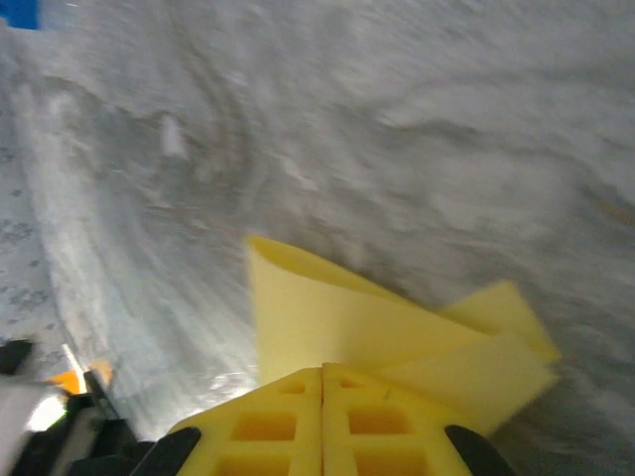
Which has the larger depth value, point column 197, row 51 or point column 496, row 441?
point column 197, row 51
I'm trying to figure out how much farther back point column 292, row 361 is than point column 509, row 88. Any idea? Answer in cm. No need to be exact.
5 centimetres
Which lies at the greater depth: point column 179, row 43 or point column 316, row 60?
point column 179, row 43
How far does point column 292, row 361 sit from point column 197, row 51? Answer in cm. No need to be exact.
11 centimetres
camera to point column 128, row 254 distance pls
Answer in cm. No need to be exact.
25 centimetres
